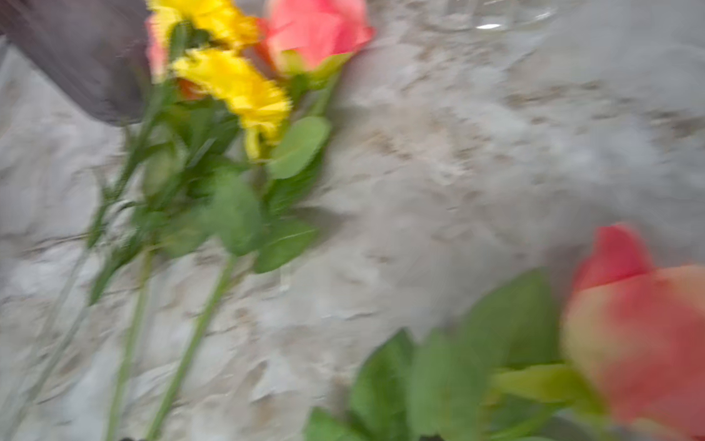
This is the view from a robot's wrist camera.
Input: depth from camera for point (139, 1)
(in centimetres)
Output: around 30.3 centimetres
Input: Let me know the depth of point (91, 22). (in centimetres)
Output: around 26.8 centimetres
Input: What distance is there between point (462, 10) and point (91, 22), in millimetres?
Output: around 245 millimetres
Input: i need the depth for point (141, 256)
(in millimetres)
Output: around 295 millimetres
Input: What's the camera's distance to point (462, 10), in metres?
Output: around 0.261 metres
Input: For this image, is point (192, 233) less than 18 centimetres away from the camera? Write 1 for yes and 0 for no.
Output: 0
